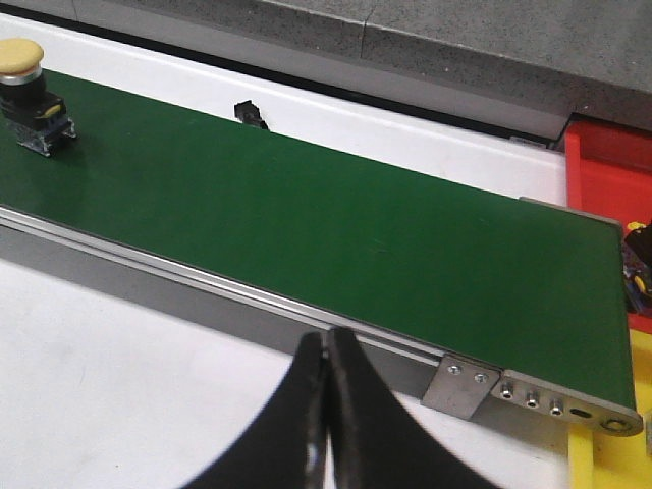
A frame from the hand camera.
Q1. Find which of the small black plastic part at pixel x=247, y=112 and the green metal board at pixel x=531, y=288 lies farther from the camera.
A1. the small black plastic part

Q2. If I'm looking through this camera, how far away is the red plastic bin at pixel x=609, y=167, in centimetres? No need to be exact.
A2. 53 cm

